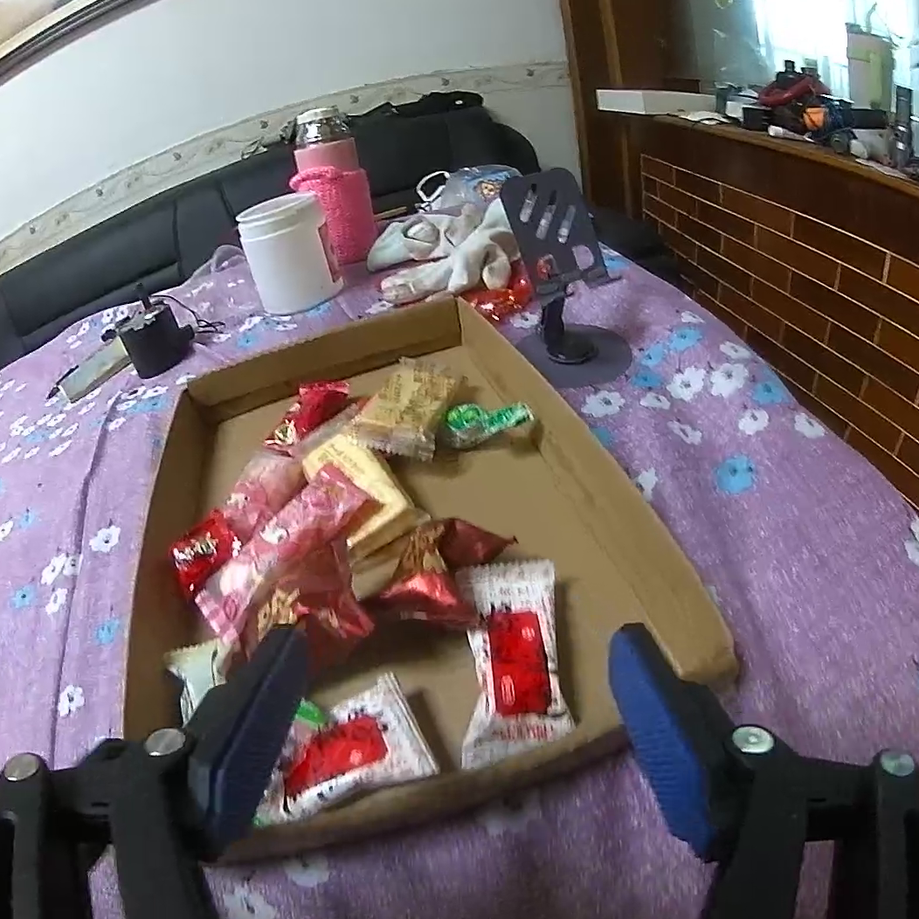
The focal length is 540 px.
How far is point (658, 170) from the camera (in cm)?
105.9
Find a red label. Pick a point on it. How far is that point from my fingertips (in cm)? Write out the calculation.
Where the fingertips would meet: pixel (463, 637), depth: about 12.9 cm
Red label: pixel (514, 633), depth: about 18.6 cm
Ahead = object depth - fingertip depth = 18.6 - 12.9 = 5.7 cm
Right of the fingertips: about 1.8 cm
Down from the fingertips: about 1.5 cm
Straight-line distance = sqrt(ahead^2 + right^2 + down^2) = sqrt(5.7^2 + 1.8^2 + 1.5^2) = 6.2 cm
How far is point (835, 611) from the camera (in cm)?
17.7
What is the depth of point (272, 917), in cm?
13.0
